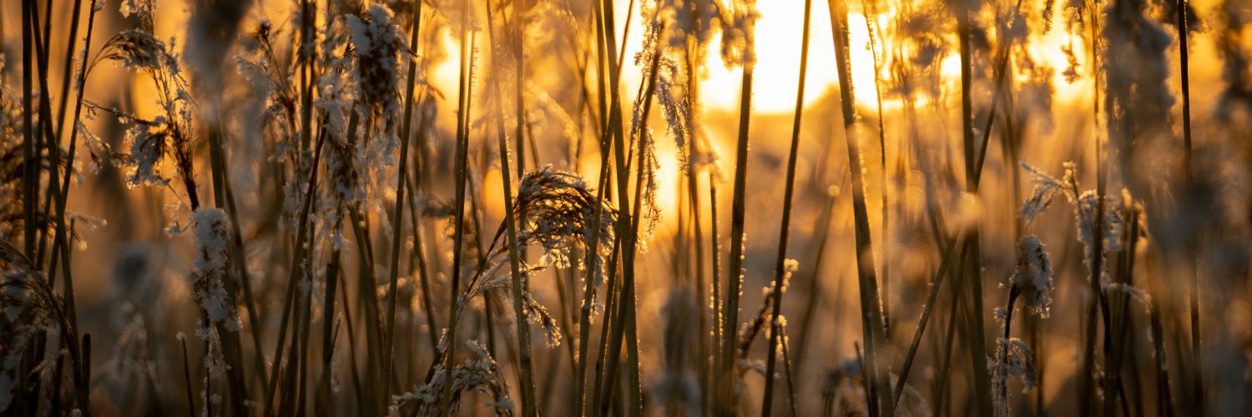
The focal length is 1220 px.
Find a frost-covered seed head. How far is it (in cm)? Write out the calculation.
Location: (1033, 276)
Endpoints: (1027, 236), (1039, 316)
Apparent size = √((1039 − 1027)² + (316 − 236)²) = 81 px
Actual size ≈ 8.0 cm
Distance = focal length × actual size ÷ apparent size = 1220 × 8.0 ÷ 81 = 120.5 cm
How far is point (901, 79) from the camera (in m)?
1.10
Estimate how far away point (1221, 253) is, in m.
1.45
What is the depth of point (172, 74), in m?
1.17
